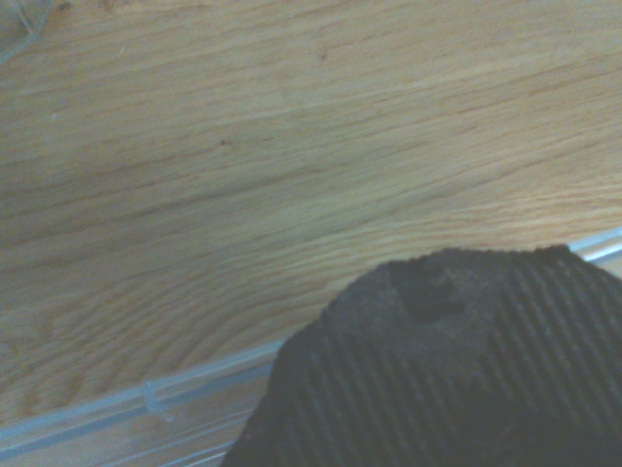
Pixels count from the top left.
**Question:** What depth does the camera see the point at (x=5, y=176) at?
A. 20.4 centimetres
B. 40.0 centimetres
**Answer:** A.

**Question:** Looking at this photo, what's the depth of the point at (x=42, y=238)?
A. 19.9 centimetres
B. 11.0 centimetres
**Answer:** A.

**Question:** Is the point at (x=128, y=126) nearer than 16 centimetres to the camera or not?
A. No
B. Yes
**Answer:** A.

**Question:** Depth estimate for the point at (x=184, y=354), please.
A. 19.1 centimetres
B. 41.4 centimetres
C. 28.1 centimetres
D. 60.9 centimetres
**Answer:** A.

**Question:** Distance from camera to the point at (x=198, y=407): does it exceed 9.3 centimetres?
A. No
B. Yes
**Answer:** B.

